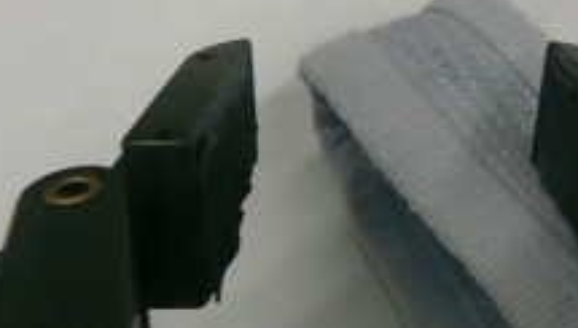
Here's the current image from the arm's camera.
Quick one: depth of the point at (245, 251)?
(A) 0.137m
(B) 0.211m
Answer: A
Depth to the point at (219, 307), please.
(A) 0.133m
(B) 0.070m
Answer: A
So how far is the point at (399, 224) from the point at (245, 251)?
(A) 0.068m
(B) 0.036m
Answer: B
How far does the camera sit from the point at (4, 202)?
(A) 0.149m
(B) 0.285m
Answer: A
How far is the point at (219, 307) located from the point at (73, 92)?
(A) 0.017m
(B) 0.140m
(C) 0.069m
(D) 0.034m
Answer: C
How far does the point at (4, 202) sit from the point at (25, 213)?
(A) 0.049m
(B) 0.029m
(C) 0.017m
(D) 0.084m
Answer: D
